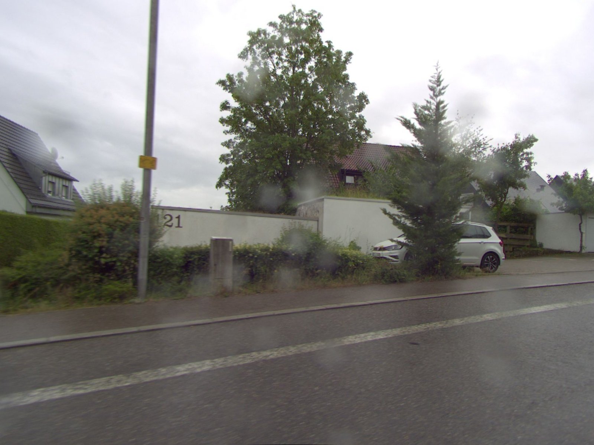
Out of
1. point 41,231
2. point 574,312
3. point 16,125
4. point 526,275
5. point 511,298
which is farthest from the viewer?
point 16,125

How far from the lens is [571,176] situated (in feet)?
70.0

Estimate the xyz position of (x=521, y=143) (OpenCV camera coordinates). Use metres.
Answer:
(12.57, -4.25, 20.66)

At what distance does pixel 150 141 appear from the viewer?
6313 mm

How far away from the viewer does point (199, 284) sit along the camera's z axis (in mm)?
7022

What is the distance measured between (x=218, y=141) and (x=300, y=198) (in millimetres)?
7176

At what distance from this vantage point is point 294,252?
8049 mm

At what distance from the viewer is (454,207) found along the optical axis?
31.6 ft

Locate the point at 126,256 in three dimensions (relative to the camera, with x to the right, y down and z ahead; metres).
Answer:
(-3.05, 0.58, 6.50)

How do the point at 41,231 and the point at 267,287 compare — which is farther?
the point at 41,231

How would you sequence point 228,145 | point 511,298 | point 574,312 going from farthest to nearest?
point 228,145 → point 511,298 → point 574,312

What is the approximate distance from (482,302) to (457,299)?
1.42 feet

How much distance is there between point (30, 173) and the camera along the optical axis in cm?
2308

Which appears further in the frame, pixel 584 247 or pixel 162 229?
pixel 584 247

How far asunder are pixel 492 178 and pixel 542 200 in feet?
11.2

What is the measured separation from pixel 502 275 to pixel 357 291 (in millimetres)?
4748

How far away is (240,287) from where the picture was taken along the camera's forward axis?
284 inches

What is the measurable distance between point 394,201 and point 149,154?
6.27 metres

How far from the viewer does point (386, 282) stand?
8.64 meters

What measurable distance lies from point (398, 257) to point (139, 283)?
6.86 m

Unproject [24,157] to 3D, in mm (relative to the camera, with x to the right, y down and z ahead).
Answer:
(-17248, -3983, 22983)

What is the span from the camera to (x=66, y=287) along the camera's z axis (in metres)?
6.01

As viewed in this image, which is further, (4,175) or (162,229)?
(4,175)
